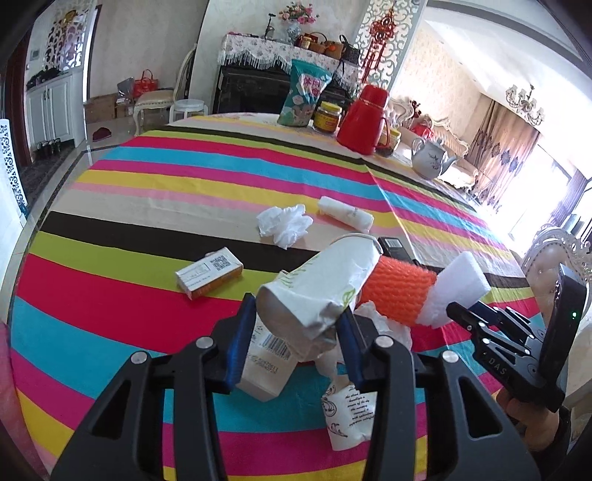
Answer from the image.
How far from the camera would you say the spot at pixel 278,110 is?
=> The camera is 2.144 m from the spot at pixel 278,110.
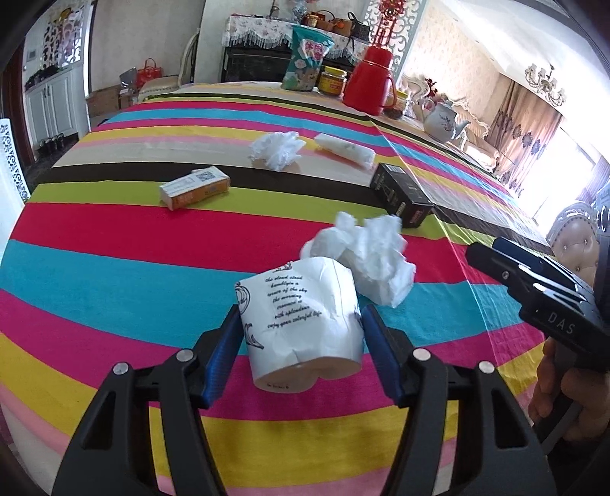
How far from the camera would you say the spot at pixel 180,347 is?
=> The camera is 0.125 m from the spot at pixel 180,347.
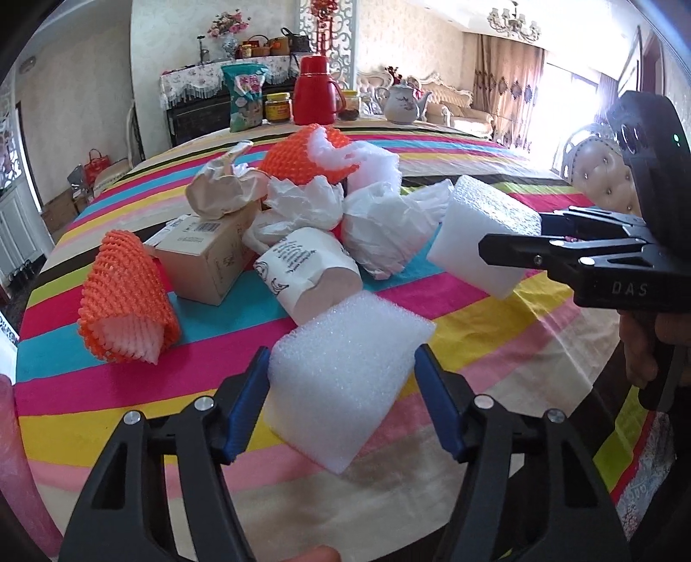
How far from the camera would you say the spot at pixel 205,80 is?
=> The camera is 1.528 m from the spot at pixel 205,80.
